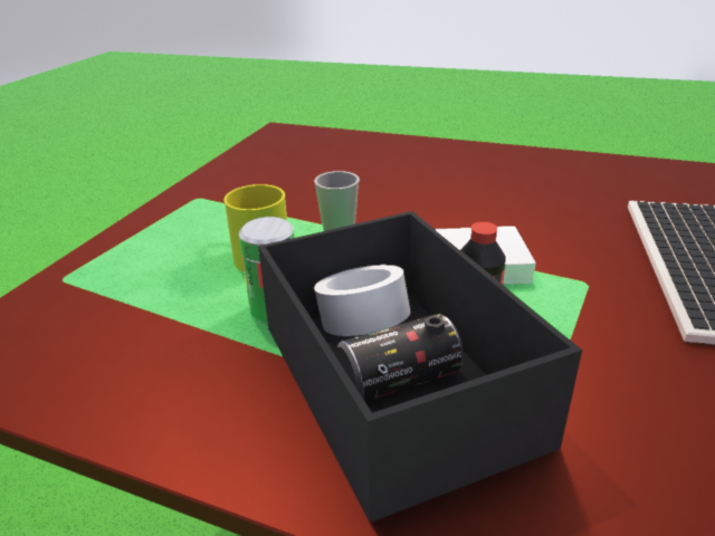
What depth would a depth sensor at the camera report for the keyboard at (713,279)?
Approximately 79.5 cm

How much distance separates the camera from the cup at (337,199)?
Approximately 87.9 cm

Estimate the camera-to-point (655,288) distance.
Approximately 81.1 cm

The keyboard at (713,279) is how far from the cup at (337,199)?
Approximately 50.6 cm

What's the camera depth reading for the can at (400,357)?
Approximately 60.9 cm

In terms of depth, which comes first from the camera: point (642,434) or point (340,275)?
Point (642,434)

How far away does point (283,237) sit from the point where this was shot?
Approximately 70.3 cm

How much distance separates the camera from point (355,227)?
Approximately 72.2 cm

